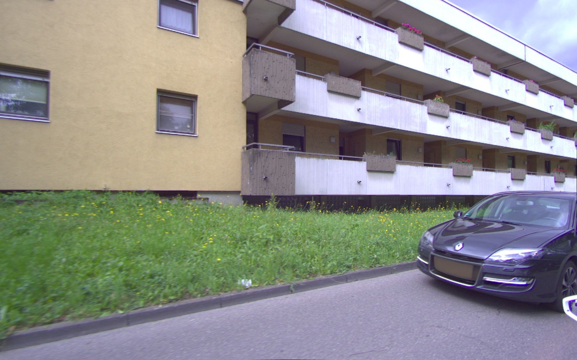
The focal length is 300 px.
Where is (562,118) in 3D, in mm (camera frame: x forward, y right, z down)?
(23439, 21534, -4872)

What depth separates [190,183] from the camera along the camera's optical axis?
27.0ft

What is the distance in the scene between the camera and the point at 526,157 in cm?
2297

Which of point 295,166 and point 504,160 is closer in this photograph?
point 295,166

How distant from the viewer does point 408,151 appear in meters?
15.3

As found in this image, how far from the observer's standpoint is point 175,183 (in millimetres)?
8011

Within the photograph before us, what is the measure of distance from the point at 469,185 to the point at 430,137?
3.19 meters

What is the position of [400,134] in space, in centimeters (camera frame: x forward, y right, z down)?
(1500, 556, -234)

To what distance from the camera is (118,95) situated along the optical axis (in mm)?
7380

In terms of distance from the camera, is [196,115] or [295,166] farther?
[295,166]

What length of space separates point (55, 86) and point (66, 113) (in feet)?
2.02

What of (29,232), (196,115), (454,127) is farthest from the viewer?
(454,127)

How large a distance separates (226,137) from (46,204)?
4.46 m

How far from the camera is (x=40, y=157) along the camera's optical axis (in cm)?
660

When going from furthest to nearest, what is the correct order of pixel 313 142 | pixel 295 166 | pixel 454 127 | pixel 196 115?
pixel 454 127 > pixel 313 142 > pixel 295 166 > pixel 196 115

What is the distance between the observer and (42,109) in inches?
265

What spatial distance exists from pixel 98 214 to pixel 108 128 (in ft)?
8.15

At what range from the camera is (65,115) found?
682 cm

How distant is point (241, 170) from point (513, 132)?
58.6 feet

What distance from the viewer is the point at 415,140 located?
51.2 feet

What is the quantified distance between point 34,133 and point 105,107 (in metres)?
1.52

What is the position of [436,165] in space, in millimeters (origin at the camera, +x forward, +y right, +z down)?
(16710, 8252, -898)

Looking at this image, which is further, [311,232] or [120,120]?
[120,120]
